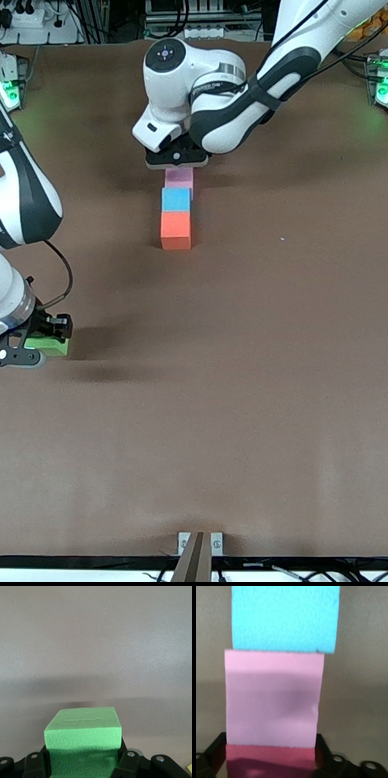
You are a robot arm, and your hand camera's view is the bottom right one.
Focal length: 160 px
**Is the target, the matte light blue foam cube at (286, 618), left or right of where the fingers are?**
right

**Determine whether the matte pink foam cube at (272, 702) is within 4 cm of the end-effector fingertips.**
no

